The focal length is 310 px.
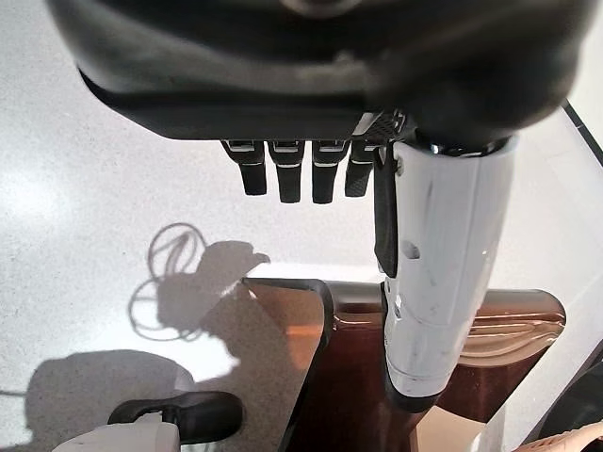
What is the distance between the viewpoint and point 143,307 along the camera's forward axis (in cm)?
47.2

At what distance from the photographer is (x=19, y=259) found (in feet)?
1.422

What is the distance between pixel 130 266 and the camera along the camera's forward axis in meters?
0.482

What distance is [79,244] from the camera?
0.466 meters

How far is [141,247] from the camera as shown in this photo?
0.497 meters

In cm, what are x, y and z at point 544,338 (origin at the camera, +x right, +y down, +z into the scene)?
(25.5, 12.8, 33.3)

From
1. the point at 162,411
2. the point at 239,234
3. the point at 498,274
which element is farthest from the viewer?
the point at 498,274

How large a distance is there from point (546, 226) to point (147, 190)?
3.467 ft

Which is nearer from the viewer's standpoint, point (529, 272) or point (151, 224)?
point (151, 224)

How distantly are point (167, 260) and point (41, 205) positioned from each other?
0.646 feet

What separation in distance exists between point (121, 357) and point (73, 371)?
5.8cm

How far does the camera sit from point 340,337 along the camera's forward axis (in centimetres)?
20.3

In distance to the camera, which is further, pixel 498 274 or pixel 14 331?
pixel 498 274

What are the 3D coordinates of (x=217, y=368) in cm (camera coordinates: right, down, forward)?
(-14.6, 23.2, 48.1)

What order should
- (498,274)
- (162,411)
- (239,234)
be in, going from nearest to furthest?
(162,411) → (239,234) → (498,274)

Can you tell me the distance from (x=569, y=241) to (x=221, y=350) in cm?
104.0

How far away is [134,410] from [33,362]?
149mm

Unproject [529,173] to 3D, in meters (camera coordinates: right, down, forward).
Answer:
(0.687, -0.147, 0.957)

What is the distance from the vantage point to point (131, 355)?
0.447 m

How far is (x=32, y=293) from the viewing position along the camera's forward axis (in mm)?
427

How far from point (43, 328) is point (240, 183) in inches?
14.43

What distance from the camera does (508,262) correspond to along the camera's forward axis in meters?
0.808

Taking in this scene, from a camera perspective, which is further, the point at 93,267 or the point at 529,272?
the point at 529,272
